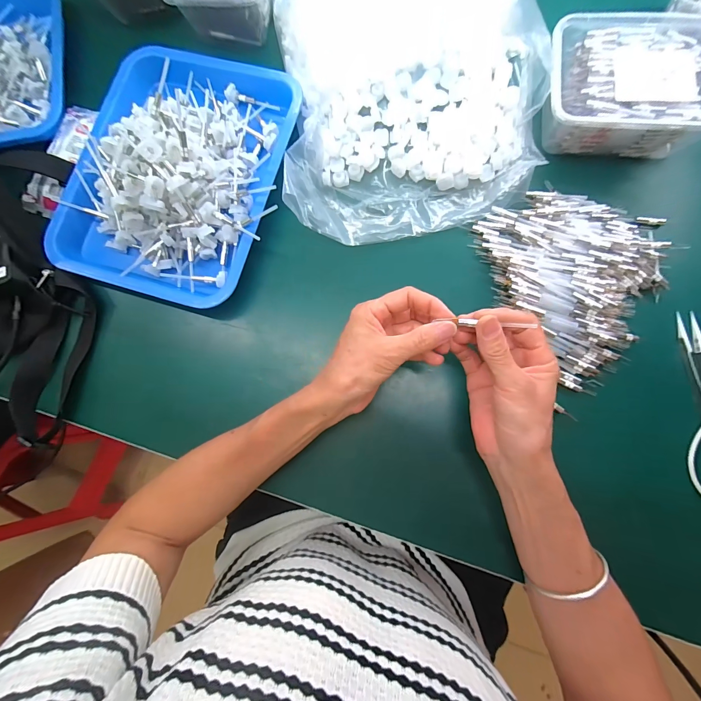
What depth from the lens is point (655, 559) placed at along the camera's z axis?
29.8cm

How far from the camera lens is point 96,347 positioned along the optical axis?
37.2cm

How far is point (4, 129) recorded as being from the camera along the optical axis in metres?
0.40

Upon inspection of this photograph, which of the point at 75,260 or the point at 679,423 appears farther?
the point at 75,260

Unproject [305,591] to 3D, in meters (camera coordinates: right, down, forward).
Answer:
(-0.034, 0.185, 0.255)

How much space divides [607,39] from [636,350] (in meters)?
0.31

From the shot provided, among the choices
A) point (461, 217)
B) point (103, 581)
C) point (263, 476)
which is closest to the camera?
point (103, 581)

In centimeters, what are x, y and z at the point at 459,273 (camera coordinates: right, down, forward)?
(11.7, -8.3, 35.8)

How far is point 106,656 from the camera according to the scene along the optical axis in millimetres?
191

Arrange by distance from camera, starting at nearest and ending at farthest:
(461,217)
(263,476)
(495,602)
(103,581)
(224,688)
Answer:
(224,688), (103,581), (263,476), (461,217), (495,602)

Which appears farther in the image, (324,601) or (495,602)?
(495,602)

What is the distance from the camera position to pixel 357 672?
0.694 feet

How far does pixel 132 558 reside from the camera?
24.6cm

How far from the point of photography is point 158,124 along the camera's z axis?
0.35 m

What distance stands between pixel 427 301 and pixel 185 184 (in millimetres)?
259

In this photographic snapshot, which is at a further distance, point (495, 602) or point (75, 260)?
point (495, 602)

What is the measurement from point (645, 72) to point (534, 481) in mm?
396

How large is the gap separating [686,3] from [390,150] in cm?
31.6

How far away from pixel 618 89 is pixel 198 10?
1.527 feet

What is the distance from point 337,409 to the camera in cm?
26.7

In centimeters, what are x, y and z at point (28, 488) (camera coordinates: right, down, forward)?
(-93.4, 40.1, 96.5)

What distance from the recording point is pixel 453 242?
361mm

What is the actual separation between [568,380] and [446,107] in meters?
0.33
